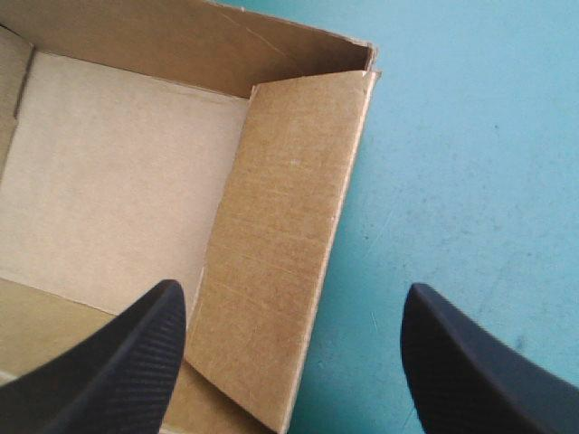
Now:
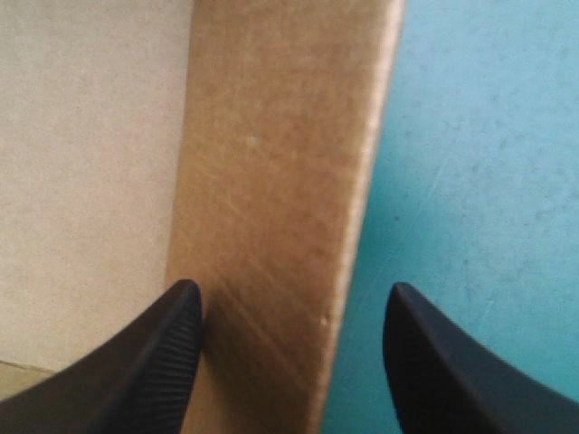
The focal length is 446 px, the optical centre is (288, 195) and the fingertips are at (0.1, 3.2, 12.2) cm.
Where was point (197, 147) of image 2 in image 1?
[249, 171]
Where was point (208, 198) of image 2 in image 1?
[258, 193]
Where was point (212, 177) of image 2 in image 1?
[262, 182]
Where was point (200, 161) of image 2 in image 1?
[251, 177]
